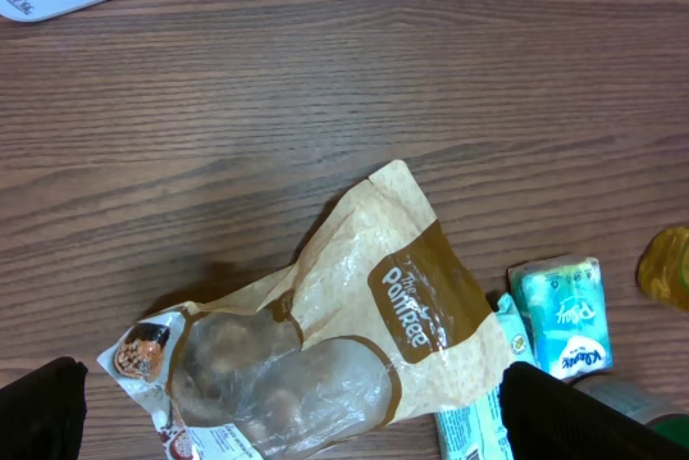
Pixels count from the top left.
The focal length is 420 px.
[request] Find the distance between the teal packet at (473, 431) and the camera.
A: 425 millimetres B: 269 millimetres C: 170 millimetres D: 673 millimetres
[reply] B: 269 millimetres
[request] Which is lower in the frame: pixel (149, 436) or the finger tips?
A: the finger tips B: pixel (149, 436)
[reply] B: pixel (149, 436)
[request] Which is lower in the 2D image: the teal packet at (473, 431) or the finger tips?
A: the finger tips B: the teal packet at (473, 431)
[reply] B: the teal packet at (473, 431)
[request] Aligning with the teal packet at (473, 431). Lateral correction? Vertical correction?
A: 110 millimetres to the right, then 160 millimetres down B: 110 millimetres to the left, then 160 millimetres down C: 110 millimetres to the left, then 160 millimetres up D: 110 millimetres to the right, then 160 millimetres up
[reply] A: 110 millimetres to the right, then 160 millimetres down
